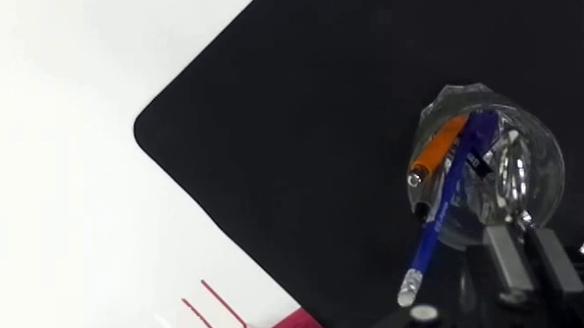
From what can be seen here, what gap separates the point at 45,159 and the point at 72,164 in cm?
2.0

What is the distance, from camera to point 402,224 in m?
0.446

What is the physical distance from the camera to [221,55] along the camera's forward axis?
0.434 m

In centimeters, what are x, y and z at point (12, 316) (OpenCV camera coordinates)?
(-22.2, 12.5, 55.0)

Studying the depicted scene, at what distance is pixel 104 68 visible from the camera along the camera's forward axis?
0.455 m

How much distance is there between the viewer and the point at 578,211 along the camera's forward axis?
412 millimetres

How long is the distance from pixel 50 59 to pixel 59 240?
140 mm

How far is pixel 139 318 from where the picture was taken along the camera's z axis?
52.5cm

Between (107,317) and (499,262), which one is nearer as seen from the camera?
(499,262)

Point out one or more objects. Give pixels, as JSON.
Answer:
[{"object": "blue pencil", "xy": [433, 235]}, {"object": "cup", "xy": [556, 170]}, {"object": "orange pen", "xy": [439, 147]}]

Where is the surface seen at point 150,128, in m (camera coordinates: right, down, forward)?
(-0.095, -0.024, 0.463)

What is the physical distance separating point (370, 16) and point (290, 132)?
3.82 inches

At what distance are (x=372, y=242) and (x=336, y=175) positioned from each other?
58 mm

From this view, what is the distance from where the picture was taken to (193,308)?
1.673 ft

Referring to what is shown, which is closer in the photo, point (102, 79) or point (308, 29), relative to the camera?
point (308, 29)

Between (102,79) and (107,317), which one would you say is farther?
(107,317)

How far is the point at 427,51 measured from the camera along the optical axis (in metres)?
0.401

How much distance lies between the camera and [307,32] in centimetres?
41.5
